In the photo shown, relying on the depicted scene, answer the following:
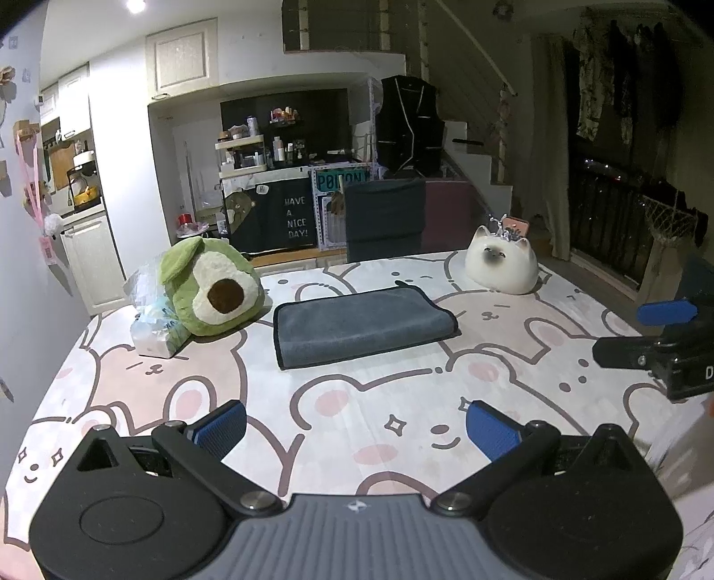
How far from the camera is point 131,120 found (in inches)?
57.36

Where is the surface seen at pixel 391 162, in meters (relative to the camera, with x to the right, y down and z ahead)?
(0.239, -1.089, 2.034)

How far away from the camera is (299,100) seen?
205.8 cm

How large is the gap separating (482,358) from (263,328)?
38.9 cm

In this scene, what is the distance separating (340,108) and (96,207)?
195.0 cm

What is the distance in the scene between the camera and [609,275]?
7.406ft

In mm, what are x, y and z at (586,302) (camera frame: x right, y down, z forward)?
(528, -54, 630)

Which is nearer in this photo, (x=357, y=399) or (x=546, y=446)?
(x=546, y=446)

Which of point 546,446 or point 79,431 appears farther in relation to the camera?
point 79,431

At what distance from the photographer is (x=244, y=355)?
0.539m

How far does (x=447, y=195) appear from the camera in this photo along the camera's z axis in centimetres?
202.8

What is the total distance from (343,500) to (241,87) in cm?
242.0

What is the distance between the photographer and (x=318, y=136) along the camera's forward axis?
2.246 metres

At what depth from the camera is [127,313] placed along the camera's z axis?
68.3cm

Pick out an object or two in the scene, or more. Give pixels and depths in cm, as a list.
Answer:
- bunny-print tablecloth [312, 401]: 44.6 cm
- grey towel [363, 324]: 58.2 cm
- green avocado plush [209, 286]: 55.5 cm
- dark chair [385, 223]: 142.3 cm
- white ceramic cat [502, 267]: 65.1 cm

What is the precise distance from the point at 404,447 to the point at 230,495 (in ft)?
1.122

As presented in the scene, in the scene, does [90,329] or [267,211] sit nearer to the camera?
[90,329]

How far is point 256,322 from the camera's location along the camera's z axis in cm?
62.4
